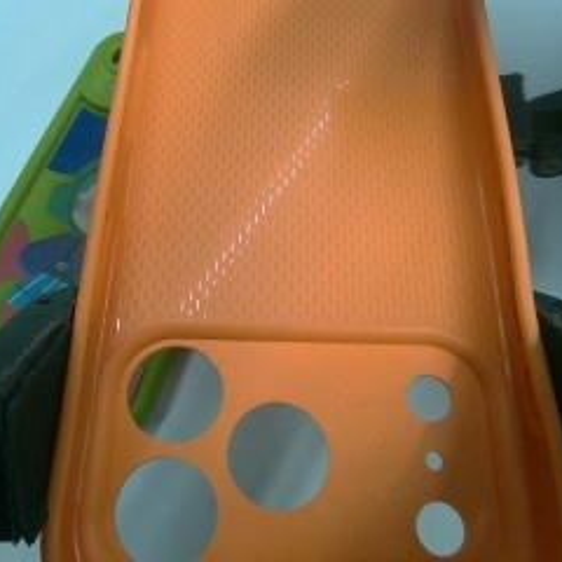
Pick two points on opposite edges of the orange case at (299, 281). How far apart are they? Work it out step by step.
Real size ≈ 7.1 cm
Edges: (83, 281), (530, 281)
Size in pixels = 530 - 83 = 447 px
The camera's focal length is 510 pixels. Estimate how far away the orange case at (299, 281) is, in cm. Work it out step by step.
Depth = focal length * real size / size in pixels = 510 * 7.1 / 447 = 8.1 cm
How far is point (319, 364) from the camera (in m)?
0.081
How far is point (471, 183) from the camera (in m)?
0.093
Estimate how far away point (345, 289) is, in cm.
8.5
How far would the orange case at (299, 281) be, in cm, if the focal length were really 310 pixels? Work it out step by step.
Depth = focal length * real size / size in pixels = 310 * 7.1 / 447 = 4.9 cm
